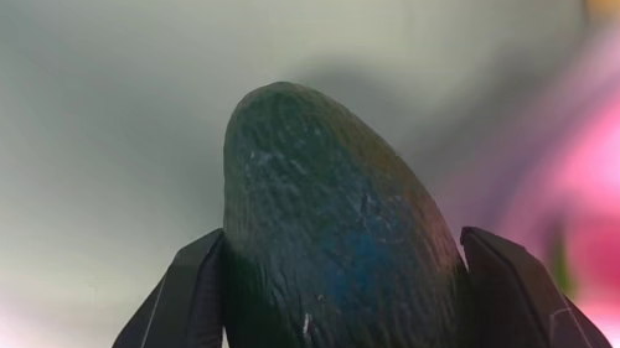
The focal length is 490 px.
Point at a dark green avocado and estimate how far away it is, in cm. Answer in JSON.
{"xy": [354, 321], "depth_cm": 8.7}
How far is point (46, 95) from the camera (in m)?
0.143
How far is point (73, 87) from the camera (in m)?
0.144
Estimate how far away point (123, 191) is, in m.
0.156
